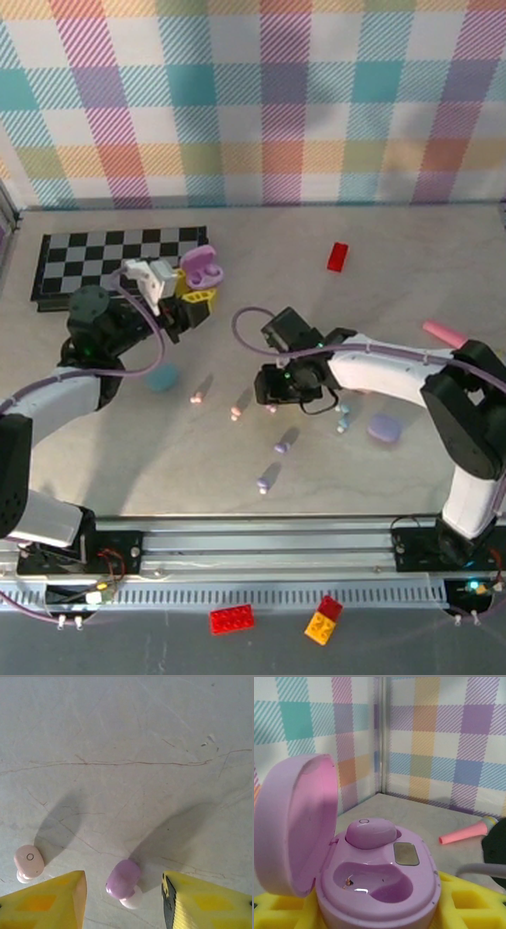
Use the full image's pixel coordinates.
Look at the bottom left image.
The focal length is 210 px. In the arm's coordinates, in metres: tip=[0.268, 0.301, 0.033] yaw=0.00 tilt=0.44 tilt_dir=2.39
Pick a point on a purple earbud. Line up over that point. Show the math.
Purple earbud: pixel (124, 878)
Spot straight below the gripper: (135, 863)
Offset right in the picture: about -0.005 m
Offset up in the picture: about -0.007 m
Picture right, in the arm's axes = (cos(yaw), sin(yaw)) = (cos(0.00), sin(0.00)) = (1.000, 0.000)
Picture up, in the arm's axes = (-sin(yaw), cos(yaw)) = (0.000, 1.000)
Move = offset right * picture right + offset up * picture up = -0.005 * (1.000, 0.000) + (-0.007) * (0.000, 1.000) = (-0.005, -0.007) m
New position = tip + move = (0.268, 0.301) + (-0.005, -0.007) = (0.263, 0.294) m
Length of the move = sqrt((-0.005)^2 + (-0.007)^2) = 0.009 m
Lined up before moving (within 0.02 m)? 0.009 < 0.02, so yes
